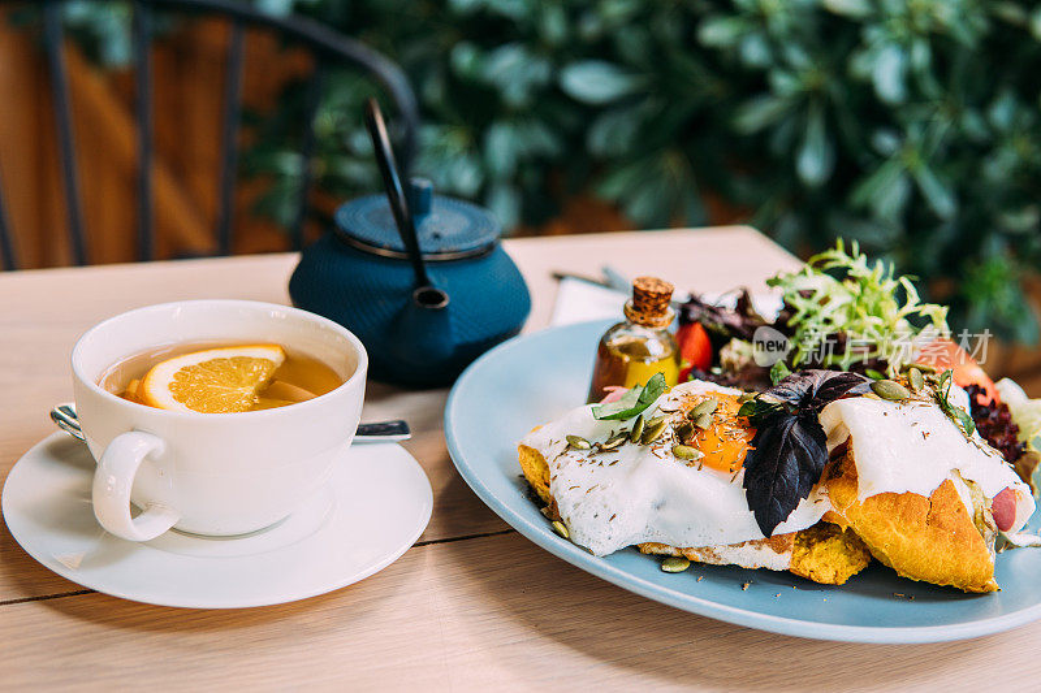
Hey, how wide's the white teacup @ column 212, row 444 in centimetres? Return JSON. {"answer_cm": 9.2}
How long is the teaspoon @ column 361, row 437 in actual size in centimetres? Return JSON. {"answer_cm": 14.3}
In the real world, how long is the teapot lid @ column 430, row 220 in centimetres? Return JSON. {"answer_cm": 7.6}
Tell me the actual length of the fried egg @ column 716, row 479. Measure in centimetres. Return JSON. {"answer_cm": 15.5}
